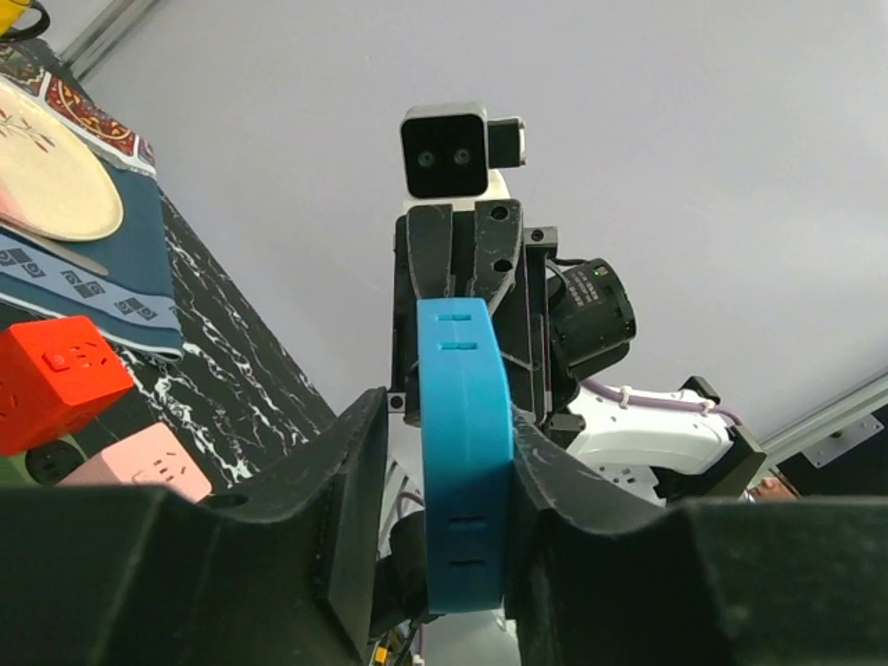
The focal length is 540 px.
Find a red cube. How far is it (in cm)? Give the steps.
Pixel: (63, 375)
Endpoints: (54, 319), (68, 432)
Apparent span = sqrt((68 - 54)^2 + (432 - 319)^2) = 114 px
Physical span ≈ 7.4 cm
Distance = focal length * physical span / apparent span = 540 * 7.4 / 114 = 35.1 cm
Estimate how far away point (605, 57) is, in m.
0.702
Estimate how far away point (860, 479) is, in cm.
82.1
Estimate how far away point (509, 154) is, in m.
0.278
